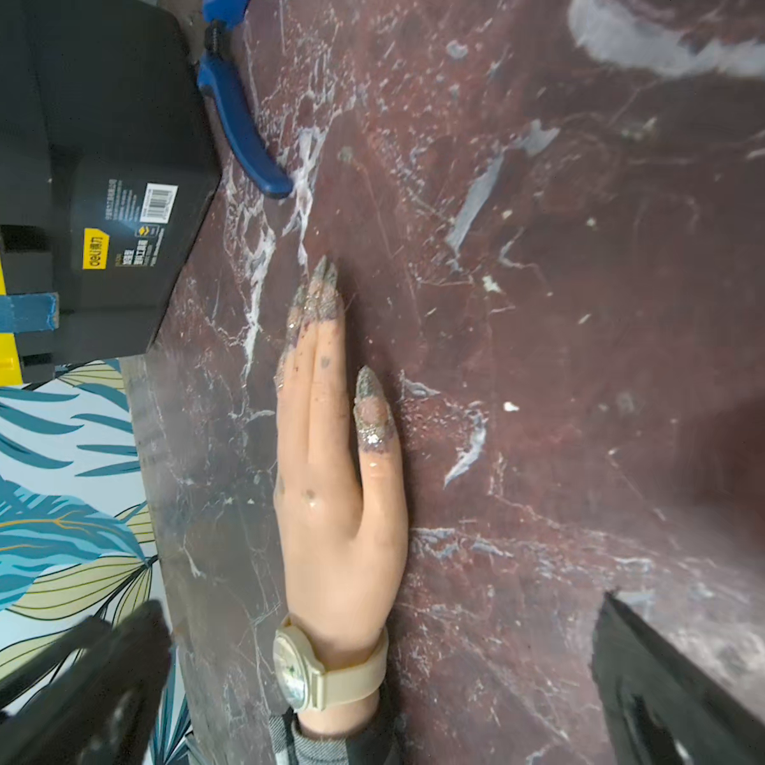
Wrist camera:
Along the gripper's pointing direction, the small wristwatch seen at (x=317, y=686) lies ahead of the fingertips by 48 millimetres.
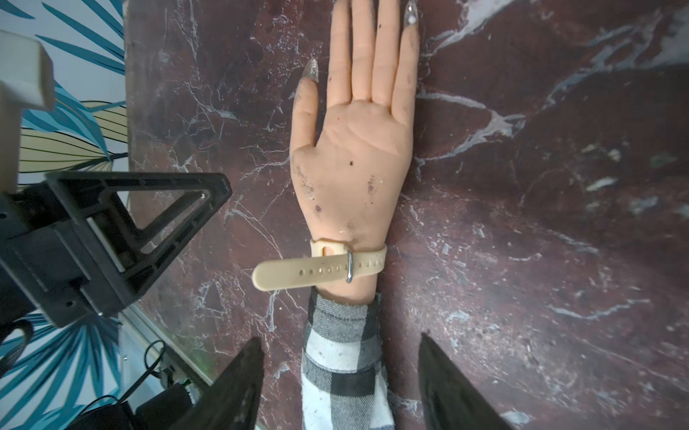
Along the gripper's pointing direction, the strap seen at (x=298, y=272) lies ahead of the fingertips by 37 millimetres.
